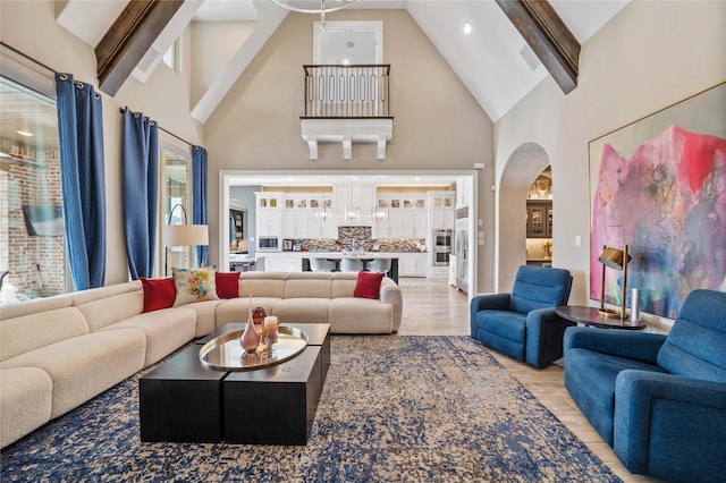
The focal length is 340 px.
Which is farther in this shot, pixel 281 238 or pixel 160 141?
pixel 281 238

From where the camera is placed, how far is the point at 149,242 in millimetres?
4234

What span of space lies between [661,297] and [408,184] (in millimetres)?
7789

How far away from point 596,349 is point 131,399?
340 centimetres

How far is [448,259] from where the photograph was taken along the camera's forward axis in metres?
9.88

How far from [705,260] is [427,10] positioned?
16.2 feet

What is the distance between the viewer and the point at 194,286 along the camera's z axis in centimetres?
407

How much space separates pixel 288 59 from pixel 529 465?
20.7 ft

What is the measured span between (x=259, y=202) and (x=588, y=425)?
9.34m

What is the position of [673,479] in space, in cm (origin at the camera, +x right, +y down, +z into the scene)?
(151, 116, 165)

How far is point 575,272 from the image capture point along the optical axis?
144 inches

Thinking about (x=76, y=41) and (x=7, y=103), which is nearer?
(x=7, y=103)

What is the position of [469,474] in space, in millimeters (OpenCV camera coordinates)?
(549, 1207, 1752)

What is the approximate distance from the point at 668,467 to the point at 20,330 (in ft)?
13.2

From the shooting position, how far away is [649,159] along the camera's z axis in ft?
8.66

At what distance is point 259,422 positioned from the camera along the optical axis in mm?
1978

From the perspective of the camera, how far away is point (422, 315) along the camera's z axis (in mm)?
5258

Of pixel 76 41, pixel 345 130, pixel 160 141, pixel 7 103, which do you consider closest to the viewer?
pixel 7 103

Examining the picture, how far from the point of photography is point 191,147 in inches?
215

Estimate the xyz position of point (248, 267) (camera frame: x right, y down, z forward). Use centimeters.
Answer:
(-302, 68, 896)

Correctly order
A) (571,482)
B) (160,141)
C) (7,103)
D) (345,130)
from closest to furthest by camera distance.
(571,482) < (7,103) < (160,141) < (345,130)

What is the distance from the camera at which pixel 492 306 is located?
3914mm

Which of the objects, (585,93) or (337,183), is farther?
(337,183)
